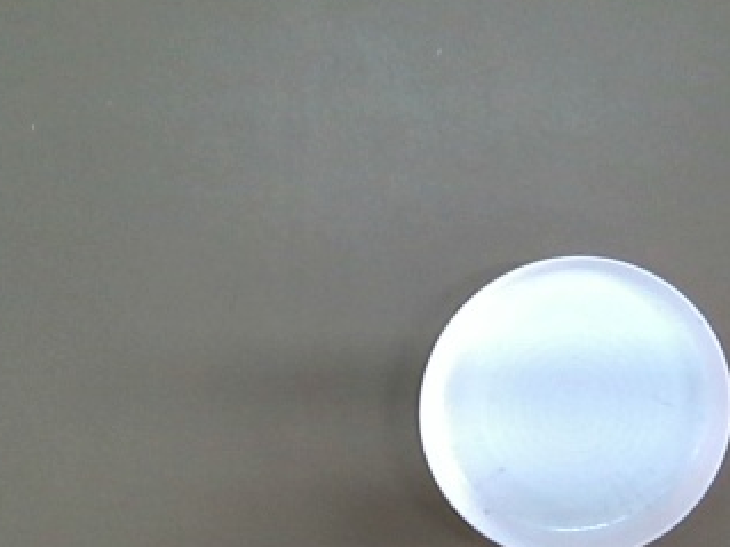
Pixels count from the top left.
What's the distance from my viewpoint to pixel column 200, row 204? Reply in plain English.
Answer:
Pixel column 200, row 204 lies at roughly 0.544 m from the camera.
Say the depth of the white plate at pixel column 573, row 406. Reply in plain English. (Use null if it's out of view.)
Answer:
The z-distance from the camera to the white plate at pixel column 573, row 406 is 0.525 m.
